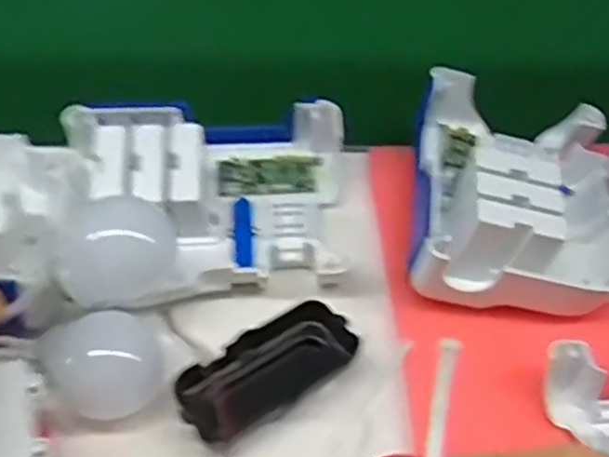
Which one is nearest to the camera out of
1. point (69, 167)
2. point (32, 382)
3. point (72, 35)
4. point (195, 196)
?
point (32, 382)

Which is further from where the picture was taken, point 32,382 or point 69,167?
point 69,167

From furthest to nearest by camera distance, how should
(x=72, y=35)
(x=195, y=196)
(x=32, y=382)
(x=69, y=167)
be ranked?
(x=72, y=35), (x=69, y=167), (x=195, y=196), (x=32, y=382)

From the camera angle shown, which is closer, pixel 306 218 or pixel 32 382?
pixel 32 382

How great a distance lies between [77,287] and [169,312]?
7.6cm

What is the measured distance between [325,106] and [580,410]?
0.873 ft

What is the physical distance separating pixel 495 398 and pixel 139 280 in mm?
227

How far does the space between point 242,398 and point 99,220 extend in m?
0.132

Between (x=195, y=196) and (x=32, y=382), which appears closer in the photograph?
(x=32, y=382)

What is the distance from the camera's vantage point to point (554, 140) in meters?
0.568

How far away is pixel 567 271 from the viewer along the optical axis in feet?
1.610

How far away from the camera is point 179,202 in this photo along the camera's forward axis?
1.554 feet

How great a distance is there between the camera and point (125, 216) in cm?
43.6

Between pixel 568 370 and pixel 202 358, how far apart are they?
0.216 metres

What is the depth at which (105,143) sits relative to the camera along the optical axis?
1.613 ft

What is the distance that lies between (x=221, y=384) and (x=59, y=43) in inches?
23.23

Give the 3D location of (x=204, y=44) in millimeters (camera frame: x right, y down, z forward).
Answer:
(-113, -209, 873)

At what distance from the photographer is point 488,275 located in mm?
474

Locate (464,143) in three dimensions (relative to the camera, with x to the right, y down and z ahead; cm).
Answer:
(12.4, -6.5, 56.2)

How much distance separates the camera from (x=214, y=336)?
48.2cm

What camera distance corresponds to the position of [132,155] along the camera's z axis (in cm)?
48.8

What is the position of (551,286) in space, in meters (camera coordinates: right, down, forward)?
(0.152, 0.036, 0.437)

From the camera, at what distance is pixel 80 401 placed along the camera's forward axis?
415 mm
